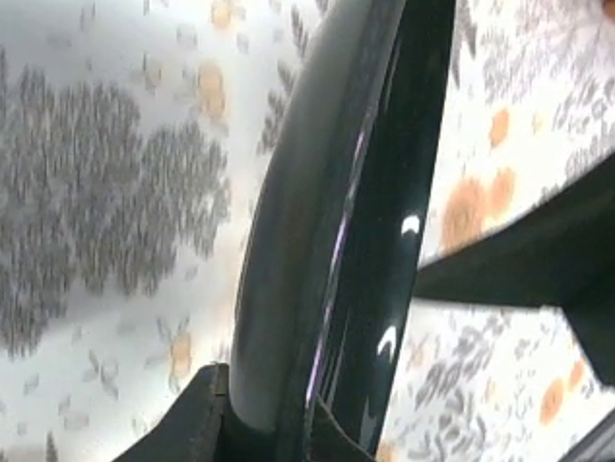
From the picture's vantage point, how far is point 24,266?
0.742 ft

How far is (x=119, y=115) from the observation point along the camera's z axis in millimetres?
243

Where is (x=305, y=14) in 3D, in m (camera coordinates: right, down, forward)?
(-0.001, -0.082, 0.299)

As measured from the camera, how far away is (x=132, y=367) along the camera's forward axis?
264mm

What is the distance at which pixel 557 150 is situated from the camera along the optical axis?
0.489 meters

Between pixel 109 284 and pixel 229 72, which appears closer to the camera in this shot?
pixel 109 284

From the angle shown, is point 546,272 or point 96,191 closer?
point 96,191

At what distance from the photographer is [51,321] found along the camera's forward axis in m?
0.236

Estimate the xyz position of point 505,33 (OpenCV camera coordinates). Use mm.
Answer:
(103, -102, 415)

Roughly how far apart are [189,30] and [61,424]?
0.454 feet

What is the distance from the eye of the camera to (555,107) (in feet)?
1.563

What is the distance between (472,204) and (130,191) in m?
0.226

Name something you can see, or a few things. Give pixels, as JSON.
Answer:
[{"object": "plate", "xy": [334, 230]}]

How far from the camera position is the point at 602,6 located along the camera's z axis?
1.629 ft

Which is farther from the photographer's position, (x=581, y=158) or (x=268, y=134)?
(x=581, y=158)

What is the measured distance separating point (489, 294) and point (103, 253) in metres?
0.140

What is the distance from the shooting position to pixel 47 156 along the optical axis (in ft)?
0.742

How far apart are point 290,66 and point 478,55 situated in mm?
140
